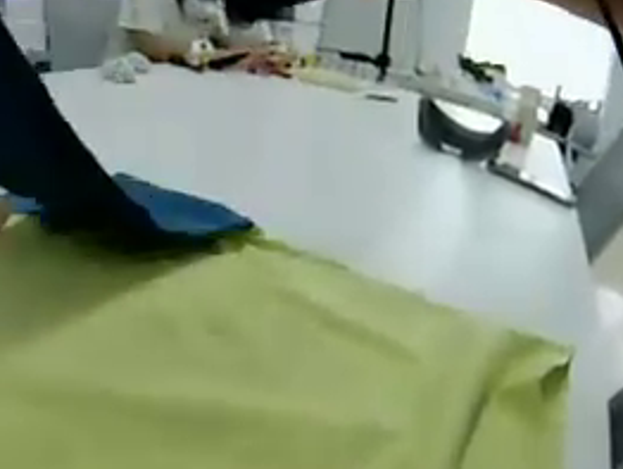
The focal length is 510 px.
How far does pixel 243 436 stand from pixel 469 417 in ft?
0.372

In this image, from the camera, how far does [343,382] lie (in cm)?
23.4

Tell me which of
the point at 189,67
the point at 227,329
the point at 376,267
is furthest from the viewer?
the point at 189,67

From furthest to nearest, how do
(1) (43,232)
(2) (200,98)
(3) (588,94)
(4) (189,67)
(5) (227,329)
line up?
(3) (588,94)
(4) (189,67)
(2) (200,98)
(1) (43,232)
(5) (227,329)

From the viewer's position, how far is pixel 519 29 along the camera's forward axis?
4527 mm

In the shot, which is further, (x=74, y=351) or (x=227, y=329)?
(x=227, y=329)

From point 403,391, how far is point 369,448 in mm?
46

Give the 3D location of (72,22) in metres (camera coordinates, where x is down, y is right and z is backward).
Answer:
(-0.918, -0.926, -1.797)

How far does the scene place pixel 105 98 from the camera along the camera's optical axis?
2.679 feet

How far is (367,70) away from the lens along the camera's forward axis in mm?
2285

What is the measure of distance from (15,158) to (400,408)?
0.246 m

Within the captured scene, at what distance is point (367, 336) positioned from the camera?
0.276 metres

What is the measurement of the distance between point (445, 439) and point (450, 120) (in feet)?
2.387

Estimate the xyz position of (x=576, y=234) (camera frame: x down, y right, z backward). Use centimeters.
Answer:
(-1.2, 34.7, -59.1)

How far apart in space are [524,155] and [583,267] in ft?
2.120

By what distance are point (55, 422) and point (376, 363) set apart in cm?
15.9

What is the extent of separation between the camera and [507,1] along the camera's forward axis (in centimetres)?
447.4

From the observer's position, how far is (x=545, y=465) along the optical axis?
20.8cm

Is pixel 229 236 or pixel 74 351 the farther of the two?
pixel 229 236

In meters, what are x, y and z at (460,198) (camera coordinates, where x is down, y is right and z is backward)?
(-0.046, 0.181, -0.593)

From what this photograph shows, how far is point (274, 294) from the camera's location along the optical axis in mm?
297

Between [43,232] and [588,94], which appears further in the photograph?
[588,94]

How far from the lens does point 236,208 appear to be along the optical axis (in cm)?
41.8
